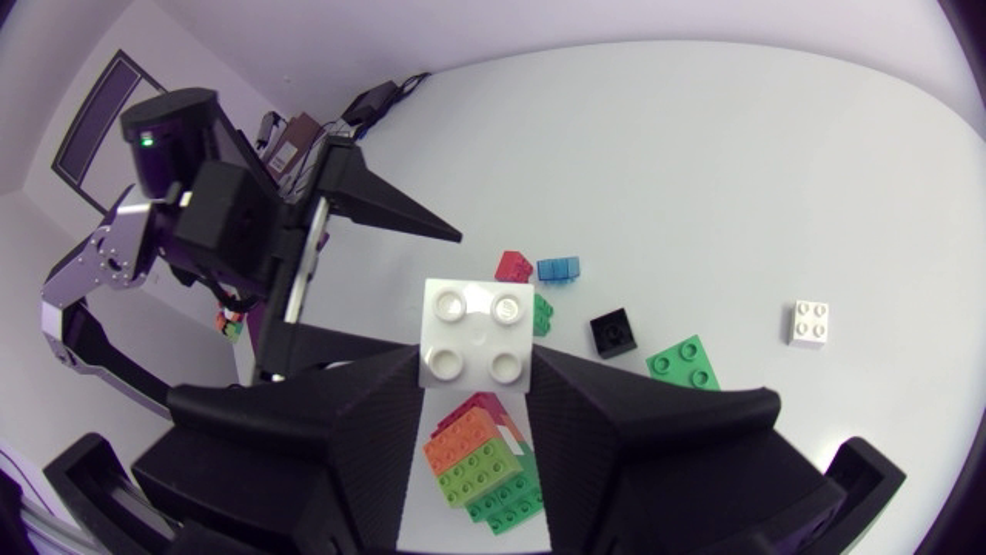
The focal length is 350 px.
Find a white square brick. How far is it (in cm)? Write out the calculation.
Pixel: (478, 313)
Edge pixels: (421, 333), (530, 338)
Span in the image = √((530 − 421)² + (338 − 333)²) = 109 px
Physical span ≈ 3.1 cm
Distance = focal length × physical span ÷ span in the image = 350 × 3.1 ÷ 109 = 10.0 cm
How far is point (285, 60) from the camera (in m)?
1.33
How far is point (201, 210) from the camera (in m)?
0.12
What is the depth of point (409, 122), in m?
0.80
